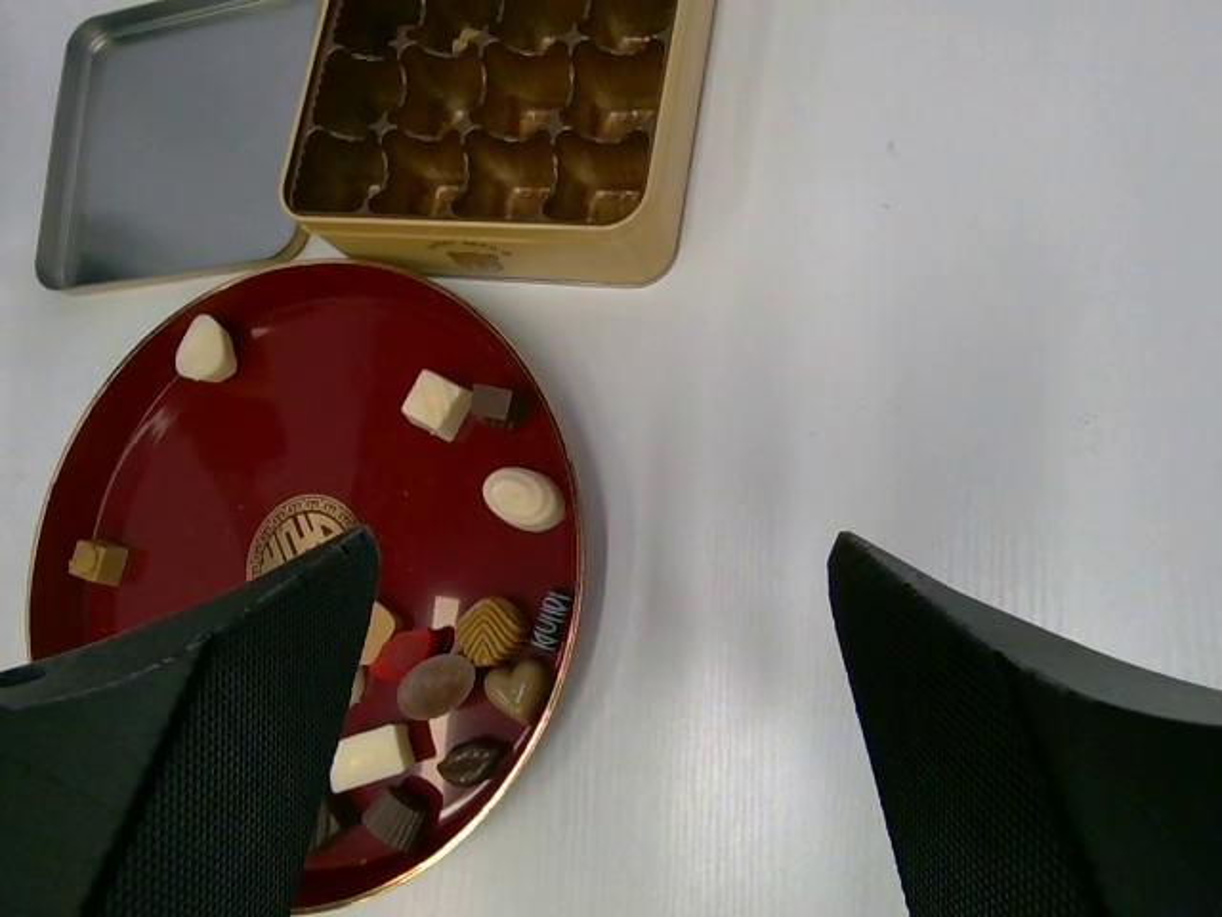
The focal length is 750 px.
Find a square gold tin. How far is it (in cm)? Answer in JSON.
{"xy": [482, 138], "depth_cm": 33.8}
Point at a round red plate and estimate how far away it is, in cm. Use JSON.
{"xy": [176, 472], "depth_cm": 40.1}
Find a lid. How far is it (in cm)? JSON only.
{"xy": [180, 90], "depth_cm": 45.7}
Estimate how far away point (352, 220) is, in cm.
33.4
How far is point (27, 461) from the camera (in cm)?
43.3
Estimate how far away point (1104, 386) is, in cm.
29.5
